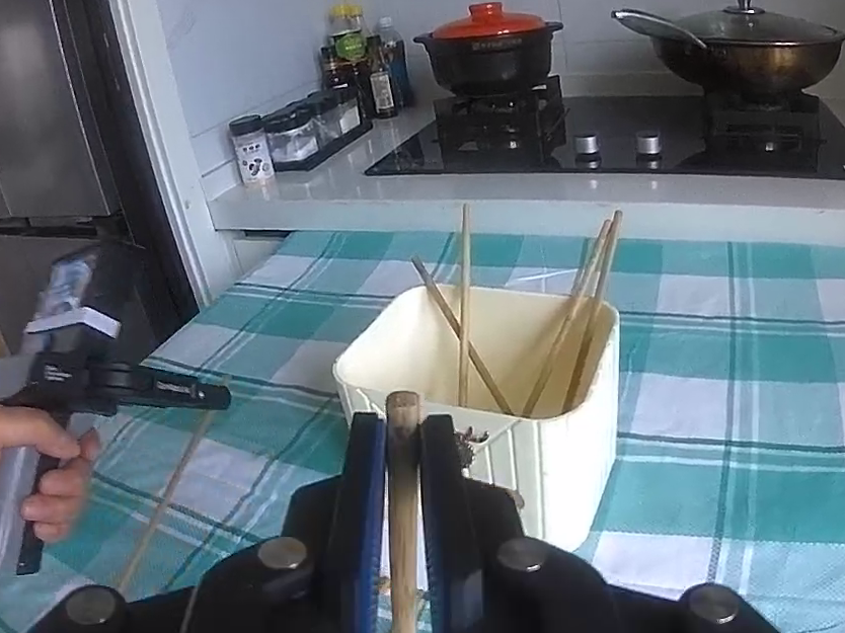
Because of the teal checked cloth at pixel (816, 453), which side of the frame is the safe lane, right or left?
left
Hooking the fridge at pixel (16, 74) and towing it leftward across the picture would take it which way, toward the centre or away from the centre?
away from the centre
If I flick the fridge at pixel (16, 74) sideways toward whichever left-or-right border of the image is closest, does it go left or right?
left
